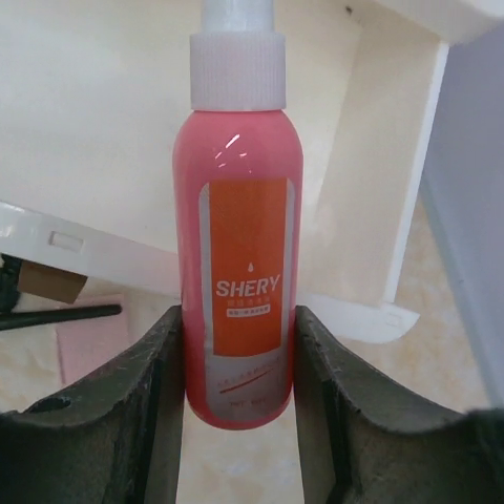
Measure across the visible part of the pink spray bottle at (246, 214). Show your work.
Physical span ≈ 2.9 cm
Edges: (176, 214), (299, 214)
Span in pixels = 299 - 176 = 123 px
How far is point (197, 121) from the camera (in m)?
0.101
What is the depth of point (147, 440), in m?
0.078
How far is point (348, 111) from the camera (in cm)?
23.8
